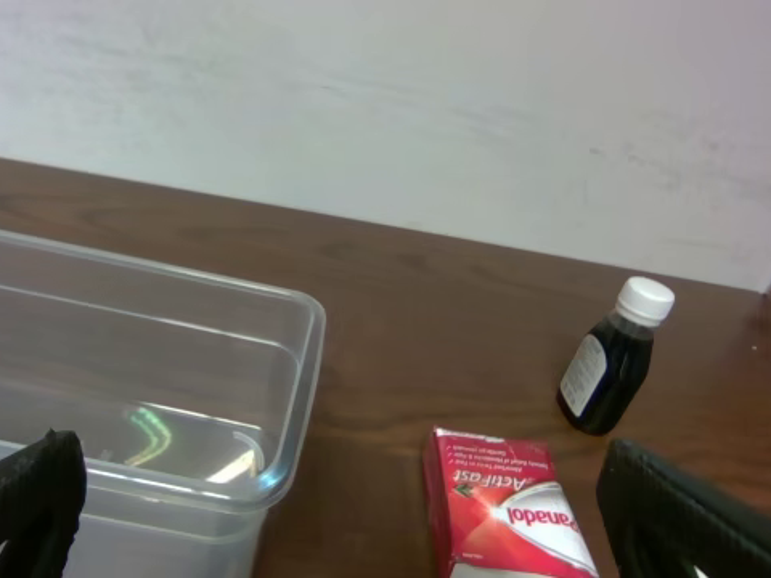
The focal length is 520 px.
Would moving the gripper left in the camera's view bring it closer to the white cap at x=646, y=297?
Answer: no
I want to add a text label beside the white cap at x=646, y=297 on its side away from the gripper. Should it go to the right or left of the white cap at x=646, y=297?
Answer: right
